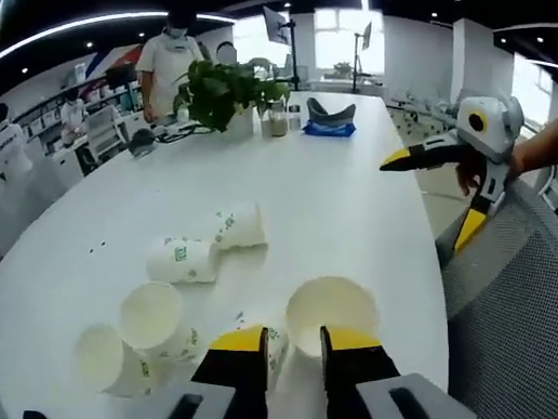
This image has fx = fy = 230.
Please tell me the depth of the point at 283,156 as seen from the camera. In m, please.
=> 0.619
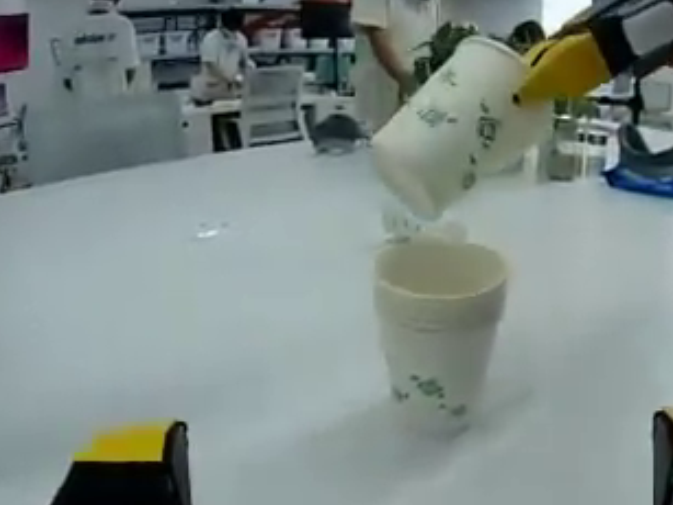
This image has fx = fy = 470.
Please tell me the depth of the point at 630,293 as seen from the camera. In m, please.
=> 0.395
